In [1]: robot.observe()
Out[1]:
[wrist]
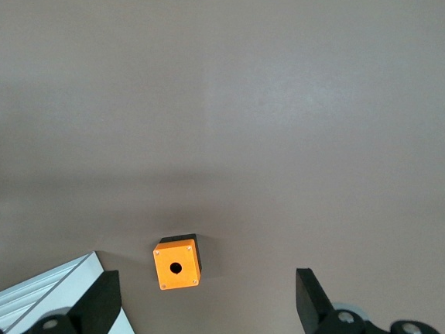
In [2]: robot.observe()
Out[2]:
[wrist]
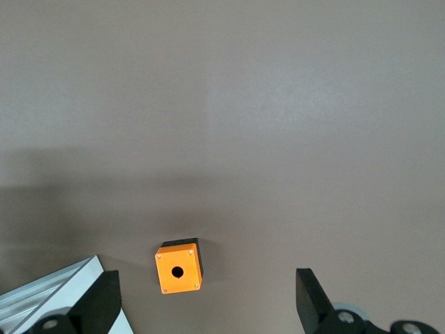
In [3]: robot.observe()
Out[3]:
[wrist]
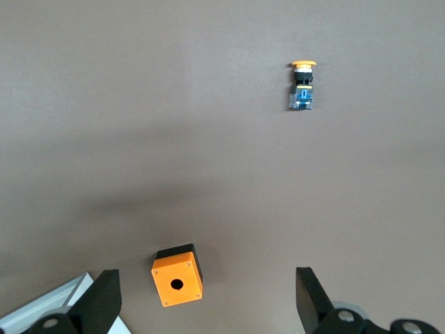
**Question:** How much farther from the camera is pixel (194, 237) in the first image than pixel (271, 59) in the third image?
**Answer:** 3.6in

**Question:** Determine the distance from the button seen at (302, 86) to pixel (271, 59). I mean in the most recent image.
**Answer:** 2.8in

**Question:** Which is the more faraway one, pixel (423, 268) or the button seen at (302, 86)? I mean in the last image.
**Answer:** pixel (423, 268)

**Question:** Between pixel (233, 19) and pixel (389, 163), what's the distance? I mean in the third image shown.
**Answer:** 15.0in

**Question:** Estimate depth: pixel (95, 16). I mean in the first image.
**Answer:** 22.0in

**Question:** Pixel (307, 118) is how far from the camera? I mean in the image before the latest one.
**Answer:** 22.3in

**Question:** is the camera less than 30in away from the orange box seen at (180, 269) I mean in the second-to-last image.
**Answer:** yes

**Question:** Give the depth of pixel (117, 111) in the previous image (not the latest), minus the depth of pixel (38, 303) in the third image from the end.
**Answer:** 6.0in

